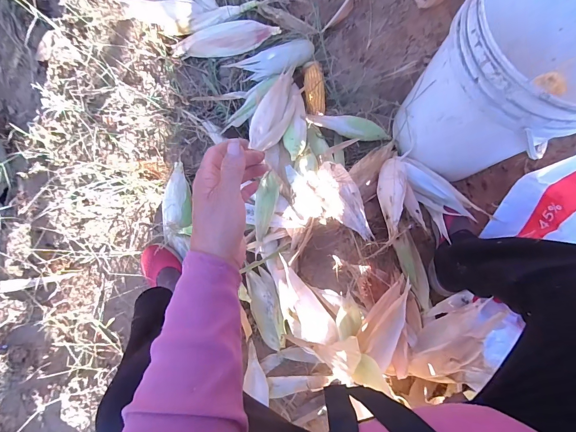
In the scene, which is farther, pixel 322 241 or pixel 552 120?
pixel 322 241

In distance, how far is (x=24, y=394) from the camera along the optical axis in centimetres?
69.9

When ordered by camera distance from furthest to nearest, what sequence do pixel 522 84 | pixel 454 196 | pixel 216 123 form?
pixel 216 123
pixel 454 196
pixel 522 84

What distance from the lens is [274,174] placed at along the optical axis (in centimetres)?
73.0

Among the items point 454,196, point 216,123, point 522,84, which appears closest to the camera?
point 522,84

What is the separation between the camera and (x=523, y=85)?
44.6 cm

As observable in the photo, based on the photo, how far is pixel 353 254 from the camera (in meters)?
0.74

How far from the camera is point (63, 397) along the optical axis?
0.69 meters

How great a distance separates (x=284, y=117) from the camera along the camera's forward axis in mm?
755

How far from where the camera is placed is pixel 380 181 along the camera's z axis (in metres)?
0.72

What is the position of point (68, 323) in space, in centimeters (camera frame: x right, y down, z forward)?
(-53.6, 26.2, 74.7)

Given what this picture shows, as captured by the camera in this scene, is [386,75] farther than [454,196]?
Yes

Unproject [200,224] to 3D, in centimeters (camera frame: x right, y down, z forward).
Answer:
(-8.0, 0.8, 28.1)

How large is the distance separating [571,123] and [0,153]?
1225 mm

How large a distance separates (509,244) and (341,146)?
1.348 feet

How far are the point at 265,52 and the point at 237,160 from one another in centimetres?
63.7

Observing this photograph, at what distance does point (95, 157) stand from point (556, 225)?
1047mm

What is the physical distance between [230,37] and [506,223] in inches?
31.17

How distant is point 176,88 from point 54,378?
0.76m

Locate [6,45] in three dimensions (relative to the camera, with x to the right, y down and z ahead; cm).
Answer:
(-80.6, -48.7, 87.7)

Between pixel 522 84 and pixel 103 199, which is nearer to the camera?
pixel 522 84

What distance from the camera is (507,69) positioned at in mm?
454

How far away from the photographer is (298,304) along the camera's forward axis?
0.67 m
